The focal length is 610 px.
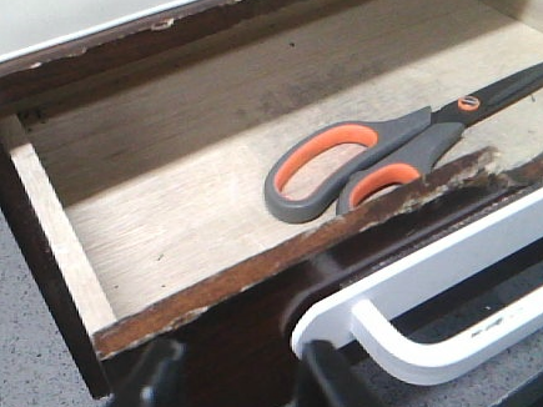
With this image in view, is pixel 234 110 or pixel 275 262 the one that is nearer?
pixel 275 262

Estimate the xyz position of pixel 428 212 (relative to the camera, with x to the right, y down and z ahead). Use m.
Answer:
(0.049, 0.003, 0.194)

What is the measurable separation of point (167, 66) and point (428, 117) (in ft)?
0.524

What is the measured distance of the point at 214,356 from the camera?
0.177 m

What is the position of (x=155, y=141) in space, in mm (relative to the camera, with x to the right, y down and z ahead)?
(-62, -33, 327)

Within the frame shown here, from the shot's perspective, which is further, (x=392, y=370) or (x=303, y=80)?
(x=303, y=80)

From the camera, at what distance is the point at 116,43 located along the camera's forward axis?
9.20 inches

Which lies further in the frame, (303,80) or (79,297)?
(303,80)

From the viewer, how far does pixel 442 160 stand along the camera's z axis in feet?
1.033

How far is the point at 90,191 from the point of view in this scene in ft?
0.980

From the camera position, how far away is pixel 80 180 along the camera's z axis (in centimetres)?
30.4

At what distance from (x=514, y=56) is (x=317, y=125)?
13.0 centimetres

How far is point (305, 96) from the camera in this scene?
35.5cm

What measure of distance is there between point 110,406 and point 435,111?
0.278 metres

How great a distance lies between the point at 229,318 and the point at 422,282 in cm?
7.3

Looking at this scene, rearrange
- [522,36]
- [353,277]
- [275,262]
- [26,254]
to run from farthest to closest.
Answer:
[522,36], [26,254], [353,277], [275,262]

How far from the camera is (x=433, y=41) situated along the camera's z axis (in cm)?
38.8

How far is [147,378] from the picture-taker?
0.092 metres

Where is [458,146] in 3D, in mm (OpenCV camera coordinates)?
(95, -29, 321)

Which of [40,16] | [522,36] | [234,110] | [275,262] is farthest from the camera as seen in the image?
[522,36]

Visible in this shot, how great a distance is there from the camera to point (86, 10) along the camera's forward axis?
0.230 m

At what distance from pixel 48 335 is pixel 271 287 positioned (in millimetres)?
263

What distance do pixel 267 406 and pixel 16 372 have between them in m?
0.220
